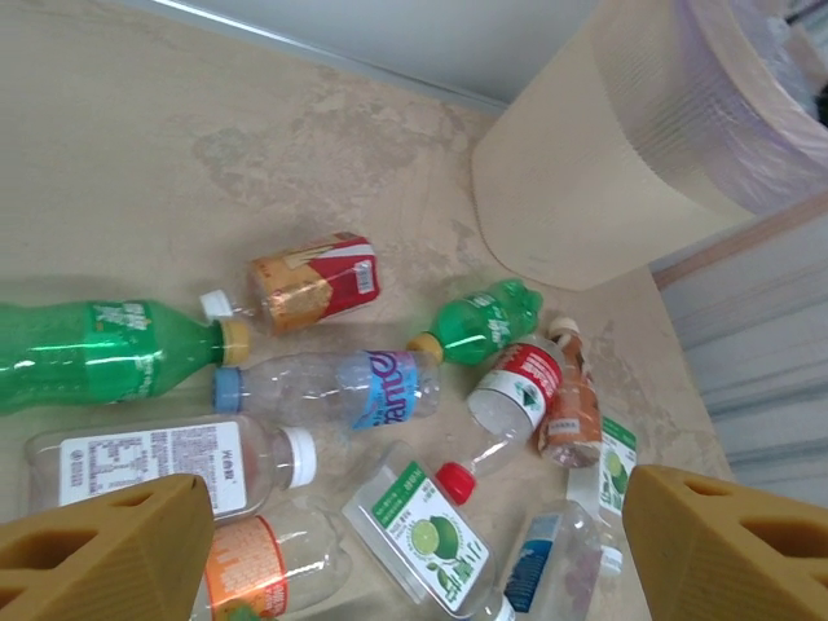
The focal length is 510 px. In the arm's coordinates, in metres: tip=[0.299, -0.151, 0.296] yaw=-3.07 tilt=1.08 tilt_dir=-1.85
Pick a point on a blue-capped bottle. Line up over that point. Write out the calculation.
Blue-capped bottle: at (357, 388)
Going straight down, the gripper lands at: (155, 558)
Error right in the picture ≈ 0.095 m
Error up in the picture ≈ 0.108 m
Picture right, in the arm's axes = (cos(yaw), sin(yaw)) = (cos(-3.07), sin(-3.07)) = (-0.997, -0.072)
Picture up, in the arm's axes = (-sin(yaw), cos(yaw)) = (0.072, -0.997)
Move = error right × picture right + error up × picture up = 0.095 × (-0.997, -0.072) + 0.108 × (0.072, -0.997) = (-0.087, -0.115) m
Target = tip + move = (0.299, -0.151) + (-0.087, -0.115) = (0.212, -0.266) m
Distance to move = √((-0.087)² + (-0.115)²) = 0.144 m
Lined up before moving (within 0.02 m)? 0.144 ≥ 0.02, so no
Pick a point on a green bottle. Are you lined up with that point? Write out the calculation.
Green bottle: at (79, 352)
Going straight down, the gripper lands at: (155, 558)
Error right in the picture ≈ -0.071 m
Error up in the picture ≈ 0.095 m
Picture right, in the arm's axes = (cos(yaw), sin(yaw)) = (cos(-3.07), sin(-3.07)) = (-0.997, -0.072)
Picture up, in the arm's axes = (-sin(yaw), cos(yaw)) = (0.072, -0.997)
Move = error right × picture right + error up × picture up = -0.071 × (-0.997, -0.072) + 0.095 × (0.072, -0.997) = (0.078, -0.090) m
Target = tip + move = (0.299, -0.151) + (0.078, -0.090) = (0.377, -0.241) m
Distance to move = √(0.078² + (-0.090)²) = 0.119 m
Lined up (within 0.02 m)? 0.119 ≥ 0.02, so no
